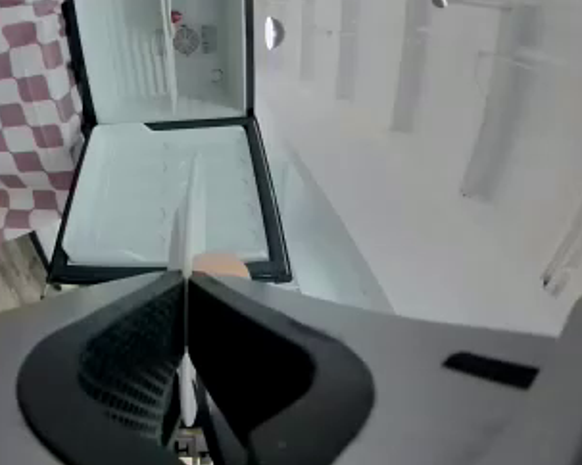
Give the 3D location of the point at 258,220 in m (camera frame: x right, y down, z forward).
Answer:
(-0.064, -0.024, 0.594)

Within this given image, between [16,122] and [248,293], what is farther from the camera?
[16,122]

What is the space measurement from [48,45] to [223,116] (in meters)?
0.474

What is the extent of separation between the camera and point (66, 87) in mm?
484

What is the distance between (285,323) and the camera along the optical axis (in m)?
0.084

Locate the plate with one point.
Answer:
(187, 246)

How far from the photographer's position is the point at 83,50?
472mm

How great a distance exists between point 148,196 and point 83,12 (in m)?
0.503

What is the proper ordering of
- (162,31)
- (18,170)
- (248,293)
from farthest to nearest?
(162,31) > (18,170) > (248,293)

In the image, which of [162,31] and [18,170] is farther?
[162,31]

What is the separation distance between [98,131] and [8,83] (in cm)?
26.0

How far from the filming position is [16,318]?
57mm

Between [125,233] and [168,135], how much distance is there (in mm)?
271

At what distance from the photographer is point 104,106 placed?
61.5cm

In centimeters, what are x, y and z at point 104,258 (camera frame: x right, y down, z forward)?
(-32.7, 6.7, 46.9)

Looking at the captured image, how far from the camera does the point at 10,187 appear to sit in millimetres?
582

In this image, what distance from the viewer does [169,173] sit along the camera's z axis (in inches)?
23.27

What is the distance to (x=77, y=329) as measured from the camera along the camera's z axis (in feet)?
0.203
